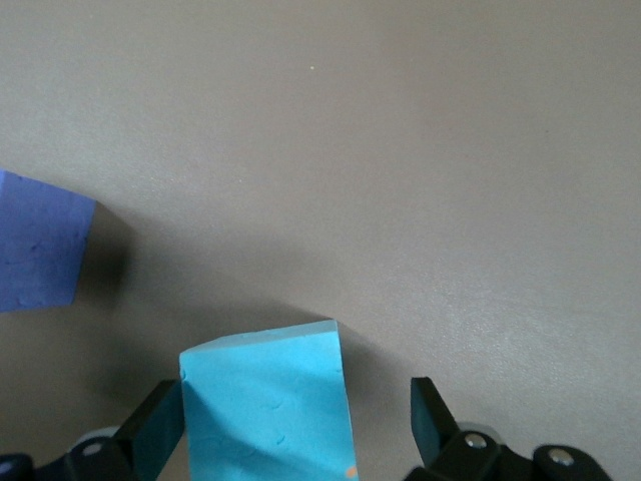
Please tell me the depth of the spot at 91,230 as seen from the camera.
A. 13.0 centimeters B. 56.8 centimeters C. 34.7 centimeters D. 21.2 centimeters
-> D
Between the spot at 52,329 and the spot at 91,230, how far is it?
A. 2.0 centimeters B. 5.6 centimeters C. 1.2 centimeters D. 3.4 centimeters
-> B
Estimate the true distance between the spot at 500,86 and the spot at 579,272.
A. 52.5 centimeters B. 24.2 centimeters C. 11.1 centimeters
-> C
distance from camera to the spot at 543,263?
A. 37.6 centimeters B. 20.6 centimeters
-> B
At what distance from the camera does the spot at 52,329 appear?
A. 20.6 centimeters B. 2.4 centimeters C. 4.9 centimeters D. 10.1 centimeters
-> A
Could you estimate how far the spot at 500,86 is from the camera?
A. 15.5 centimeters B. 21.8 centimeters C. 11.0 centimeters D. 30.8 centimeters
-> B
Let me check the distance from the spot at 61,415 to the spot at 388,366.
A. 10.9 centimeters B. 17.2 centimeters
-> B
